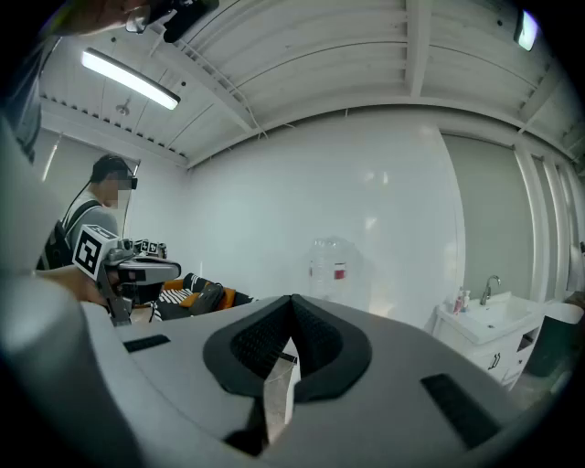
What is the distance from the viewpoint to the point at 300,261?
125.6 cm

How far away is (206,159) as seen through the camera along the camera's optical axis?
7.429 feet

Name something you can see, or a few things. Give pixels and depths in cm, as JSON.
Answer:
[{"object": "bottle", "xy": [329, 266], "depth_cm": 83.0}]

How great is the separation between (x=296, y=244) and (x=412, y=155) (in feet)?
4.720

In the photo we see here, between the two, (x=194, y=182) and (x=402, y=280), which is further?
(x=194, y=182)

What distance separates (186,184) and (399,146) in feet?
11.507

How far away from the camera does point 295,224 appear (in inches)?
52.49

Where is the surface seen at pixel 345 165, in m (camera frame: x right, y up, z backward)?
(0.511, 0.623, -1.229)

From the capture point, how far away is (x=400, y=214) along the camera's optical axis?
0.981 m

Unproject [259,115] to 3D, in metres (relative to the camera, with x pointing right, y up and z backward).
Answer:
(-0.441, 1.506, -1.489)

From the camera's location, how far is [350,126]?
4.133 feet

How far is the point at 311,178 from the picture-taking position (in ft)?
4.417

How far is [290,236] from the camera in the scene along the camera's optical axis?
52.63 inches

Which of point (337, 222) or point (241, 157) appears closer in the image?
point (337, 222)

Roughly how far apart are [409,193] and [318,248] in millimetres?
961

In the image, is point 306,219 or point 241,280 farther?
point 241,280

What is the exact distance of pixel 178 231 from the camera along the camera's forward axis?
220.4cm

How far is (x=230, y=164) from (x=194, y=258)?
1586 mm
